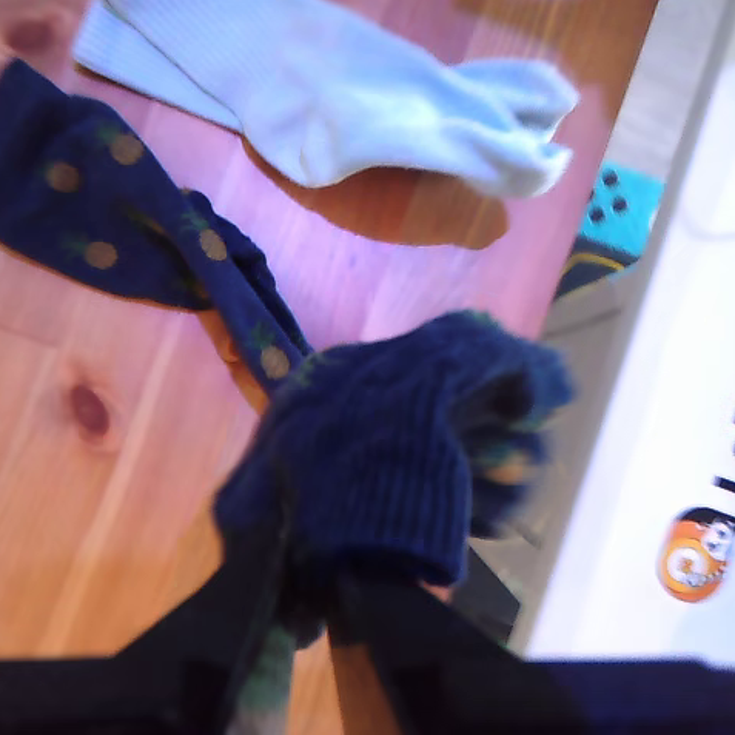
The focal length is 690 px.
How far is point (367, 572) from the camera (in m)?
0.10
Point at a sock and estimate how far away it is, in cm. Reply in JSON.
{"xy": [332, 96], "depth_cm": 30.8}
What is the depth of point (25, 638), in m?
0.34
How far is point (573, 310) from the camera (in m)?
0.36
